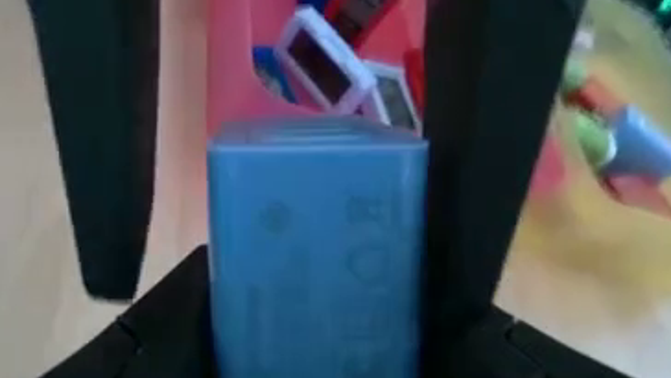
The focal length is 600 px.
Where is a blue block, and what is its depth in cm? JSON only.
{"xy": [317, 179], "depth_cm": 7.0}
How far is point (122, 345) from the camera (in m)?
0.068
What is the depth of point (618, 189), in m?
0.411
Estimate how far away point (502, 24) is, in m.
0.069
